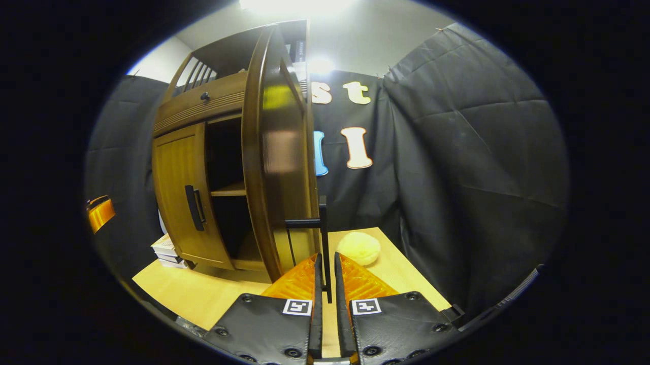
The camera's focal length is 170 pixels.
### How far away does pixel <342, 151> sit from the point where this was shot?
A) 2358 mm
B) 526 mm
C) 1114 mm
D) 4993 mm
C) 1114 mm

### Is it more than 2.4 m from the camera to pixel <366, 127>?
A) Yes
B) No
B) No

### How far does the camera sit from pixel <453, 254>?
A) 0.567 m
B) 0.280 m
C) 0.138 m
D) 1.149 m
A) 0.567 m

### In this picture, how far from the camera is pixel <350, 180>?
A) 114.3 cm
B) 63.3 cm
A) 114.3 cm

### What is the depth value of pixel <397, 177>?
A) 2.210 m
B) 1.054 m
B) 1.054 m

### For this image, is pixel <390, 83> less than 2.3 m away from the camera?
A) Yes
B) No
A) Yes

